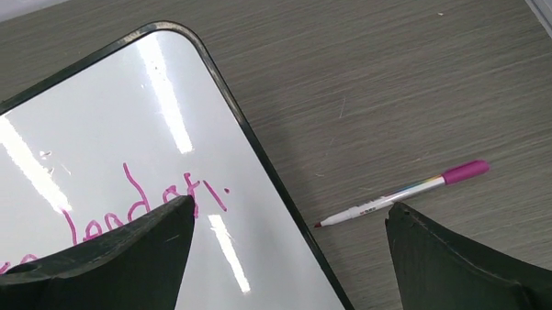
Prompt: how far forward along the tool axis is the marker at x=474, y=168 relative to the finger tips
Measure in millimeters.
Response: 128

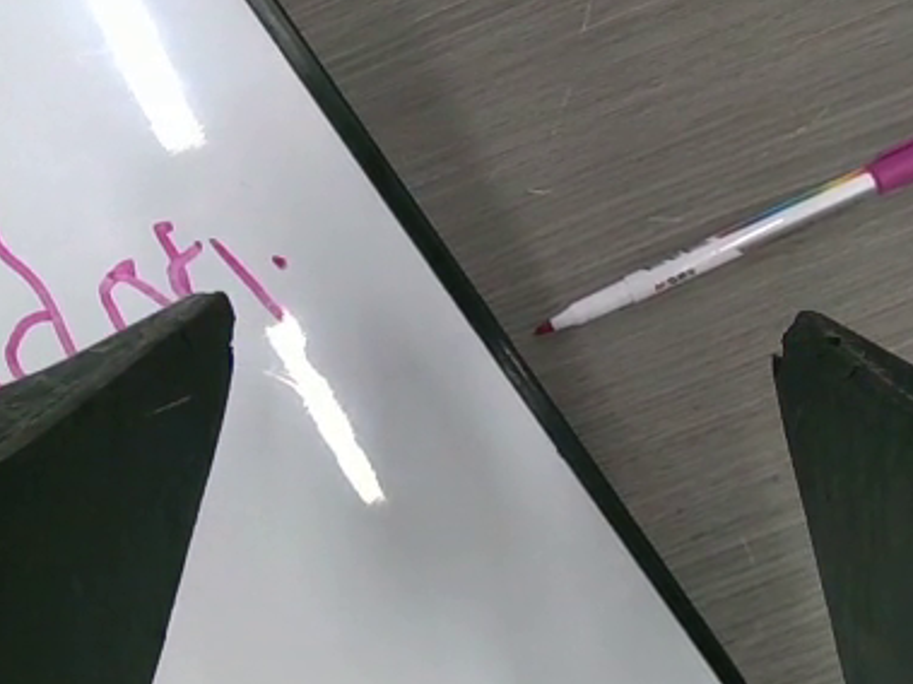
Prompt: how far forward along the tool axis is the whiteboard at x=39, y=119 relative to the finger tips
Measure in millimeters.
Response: 62

